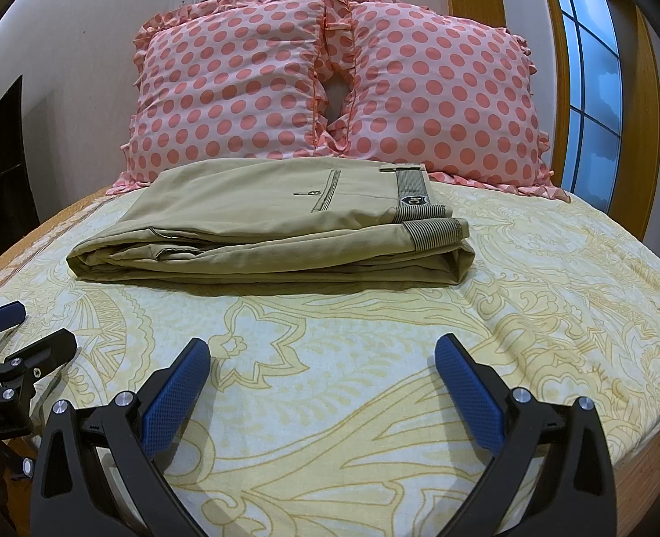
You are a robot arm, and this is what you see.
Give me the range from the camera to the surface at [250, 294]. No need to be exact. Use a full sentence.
The surface at [250, 294] is at a depth of 155mm.

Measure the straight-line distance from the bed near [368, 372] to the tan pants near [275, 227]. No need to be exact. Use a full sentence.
From the bed near [368, 372] to the tan pants near [275, 227] it is 94mm.

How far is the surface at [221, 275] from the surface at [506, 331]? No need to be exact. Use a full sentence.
As the crow flies, the surface at [221, 275] to the surface at [506, 331] is 162mm.

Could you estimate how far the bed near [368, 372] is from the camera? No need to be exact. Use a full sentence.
The z-distance from the camera to the bed near [368, 372] is 110mm.

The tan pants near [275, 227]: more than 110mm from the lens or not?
yep

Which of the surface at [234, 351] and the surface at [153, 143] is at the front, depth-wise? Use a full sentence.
Out of the surface at [234, 351] and the surface at [153, 143], closest to the camera is the surface at [234, 351].

